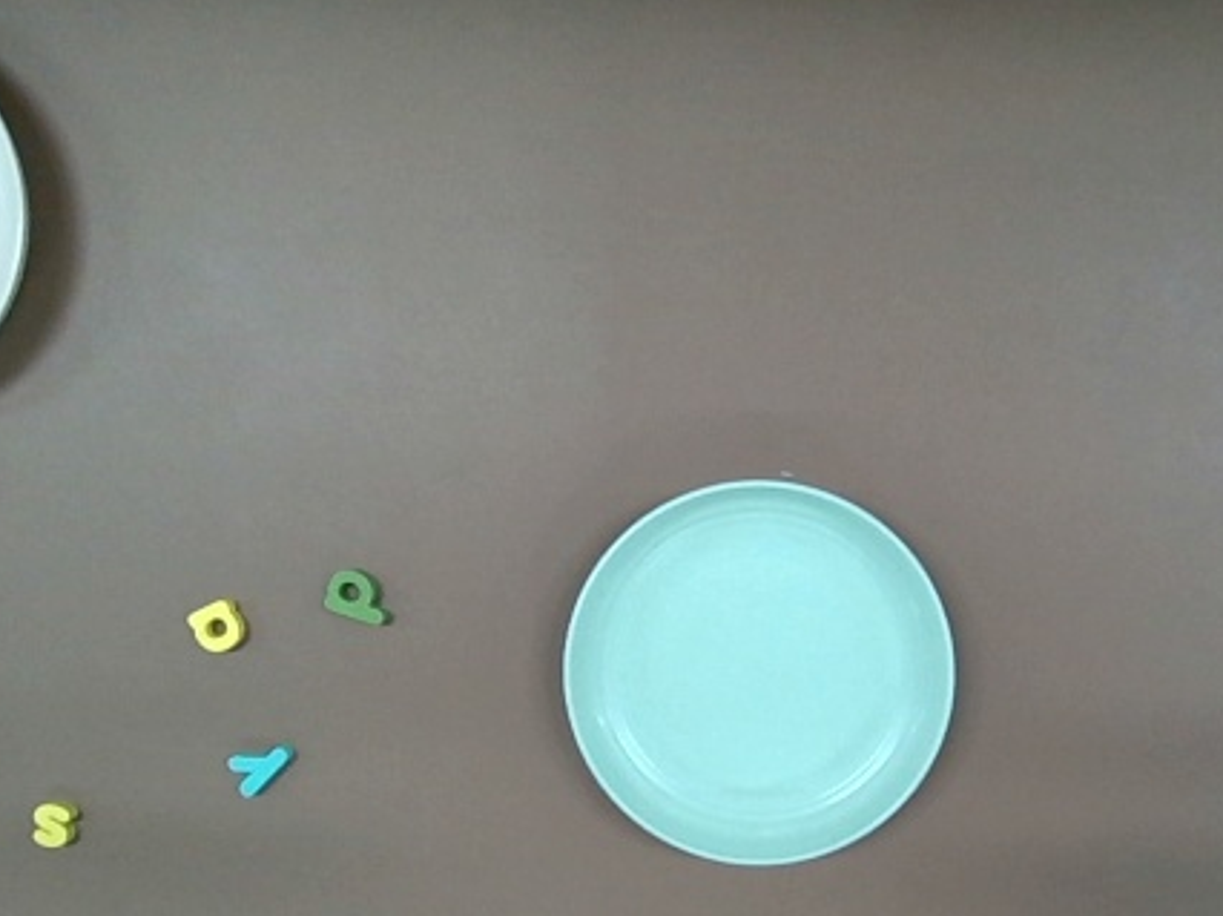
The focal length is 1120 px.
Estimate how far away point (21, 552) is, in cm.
59.4
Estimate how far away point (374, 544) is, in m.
0.587
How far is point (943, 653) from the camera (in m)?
0.562
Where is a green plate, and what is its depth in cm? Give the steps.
Position in the image: (756, 659)
Edges: (622, 536), (895, 809)
Apparent span = sqrt((895 - 622)^2 + (809 - 536)^2) = 386 px
Actual span: about 19.8 cm
Distance from the camera = focal length * actual span / apparent span = 1120 * 19.8 / 386 = 57.5 cm
